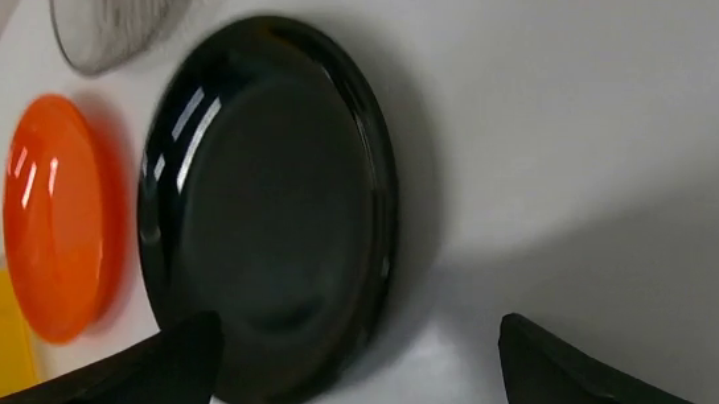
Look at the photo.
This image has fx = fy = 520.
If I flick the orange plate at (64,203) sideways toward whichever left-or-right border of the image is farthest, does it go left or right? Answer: Right
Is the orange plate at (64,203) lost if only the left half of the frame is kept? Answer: No
